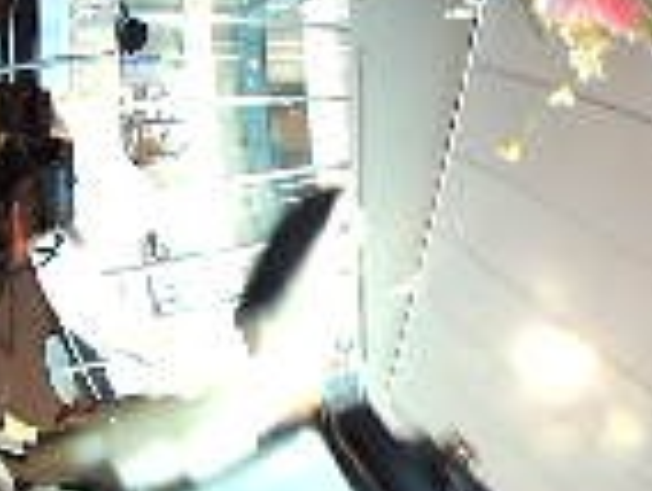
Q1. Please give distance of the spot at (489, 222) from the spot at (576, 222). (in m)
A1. 0.52 m

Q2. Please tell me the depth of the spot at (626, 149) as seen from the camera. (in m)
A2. 1.01 m

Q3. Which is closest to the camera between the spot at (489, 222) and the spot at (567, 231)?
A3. the spot at (567, 231)

